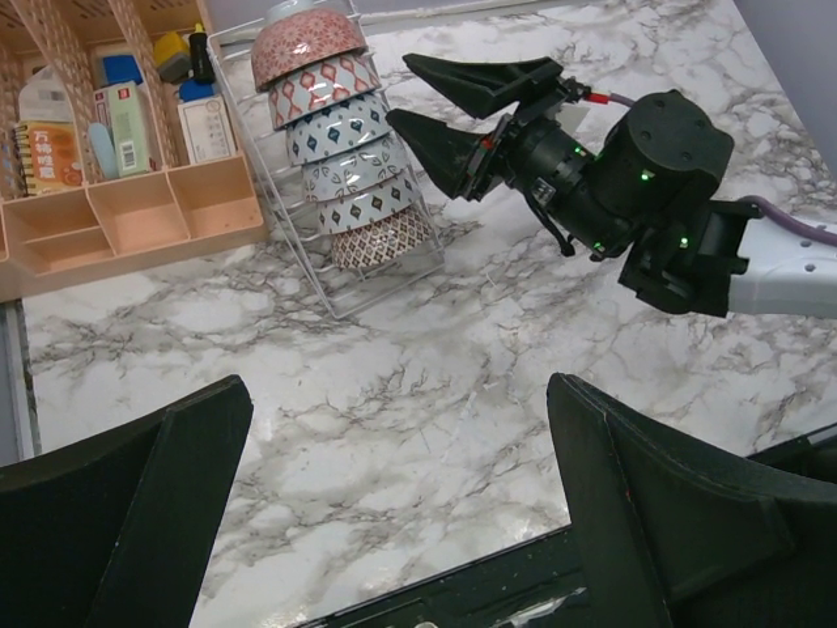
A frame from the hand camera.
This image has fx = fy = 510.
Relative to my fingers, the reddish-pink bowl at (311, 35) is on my left.
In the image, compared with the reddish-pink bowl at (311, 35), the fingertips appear lower.
